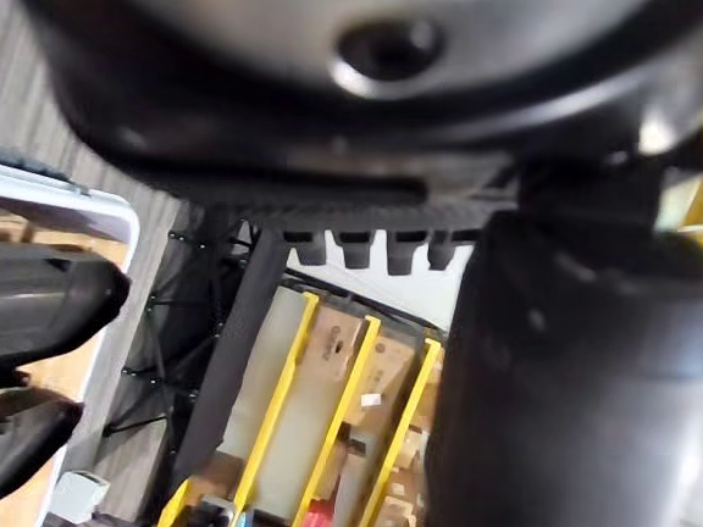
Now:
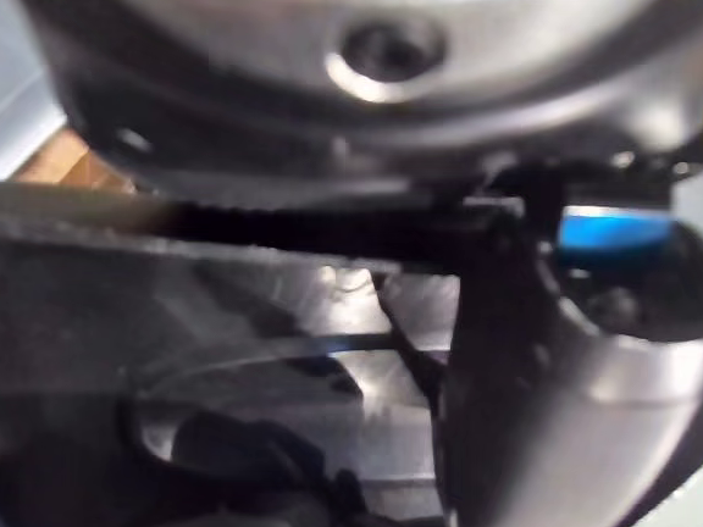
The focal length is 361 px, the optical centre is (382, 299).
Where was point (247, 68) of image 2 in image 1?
moved
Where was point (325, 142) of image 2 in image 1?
moved
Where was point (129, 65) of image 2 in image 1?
on the gripper
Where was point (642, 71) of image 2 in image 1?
moved
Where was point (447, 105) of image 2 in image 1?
moved
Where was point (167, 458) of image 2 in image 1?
out of view
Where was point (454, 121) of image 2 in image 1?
moved
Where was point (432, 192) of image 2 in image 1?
on the gripper
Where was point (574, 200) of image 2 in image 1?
moved
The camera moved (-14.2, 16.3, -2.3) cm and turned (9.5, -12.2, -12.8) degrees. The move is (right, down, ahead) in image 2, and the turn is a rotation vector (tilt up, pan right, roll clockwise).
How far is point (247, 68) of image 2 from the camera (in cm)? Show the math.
Same point in image 1: it moved, so can't triangulate
Estimated depth ≈ 4.4 cm
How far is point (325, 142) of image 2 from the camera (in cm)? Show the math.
Same point in image 1: it moved, so can't triangulate
Estimated depth ≈ 4.9 cm
